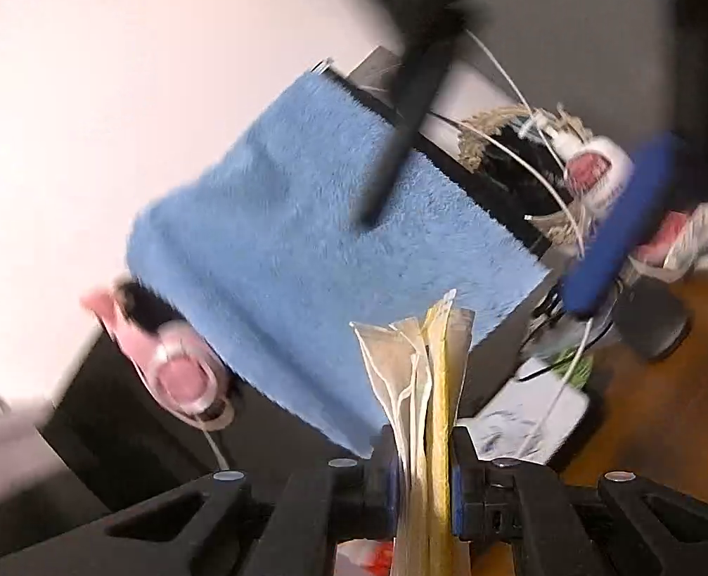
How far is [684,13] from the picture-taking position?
108mm

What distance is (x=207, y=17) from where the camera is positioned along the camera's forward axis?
2.477ft

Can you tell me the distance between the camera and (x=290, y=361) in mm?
541

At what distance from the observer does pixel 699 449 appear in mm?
233

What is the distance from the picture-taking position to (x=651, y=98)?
1.396ft

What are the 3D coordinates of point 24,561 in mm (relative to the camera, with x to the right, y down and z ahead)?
(-49, 38, 57)

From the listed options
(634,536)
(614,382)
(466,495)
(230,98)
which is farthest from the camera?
(230,98)

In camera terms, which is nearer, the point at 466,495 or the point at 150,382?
the point at 466,495

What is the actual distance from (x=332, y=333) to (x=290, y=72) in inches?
16.53

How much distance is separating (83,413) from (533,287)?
1.861 ft

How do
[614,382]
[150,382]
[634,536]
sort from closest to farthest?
[634,536] < [614,382] < [150,382]

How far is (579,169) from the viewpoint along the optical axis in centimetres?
45.8

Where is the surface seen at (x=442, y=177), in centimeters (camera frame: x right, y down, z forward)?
(9.8, -12.5, 57.7)

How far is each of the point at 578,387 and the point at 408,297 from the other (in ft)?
0.75

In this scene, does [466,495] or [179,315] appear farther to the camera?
[179,315]

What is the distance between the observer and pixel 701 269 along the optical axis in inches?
13.26

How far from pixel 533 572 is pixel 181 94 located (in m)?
0.82

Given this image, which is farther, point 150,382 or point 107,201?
point 107,201

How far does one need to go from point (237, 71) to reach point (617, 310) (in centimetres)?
63.5

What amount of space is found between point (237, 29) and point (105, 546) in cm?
83.1

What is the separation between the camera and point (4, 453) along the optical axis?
0.56 m

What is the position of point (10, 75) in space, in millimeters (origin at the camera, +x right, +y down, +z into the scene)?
(-669, -406, 783)

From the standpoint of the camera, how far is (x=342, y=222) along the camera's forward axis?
1.871ft
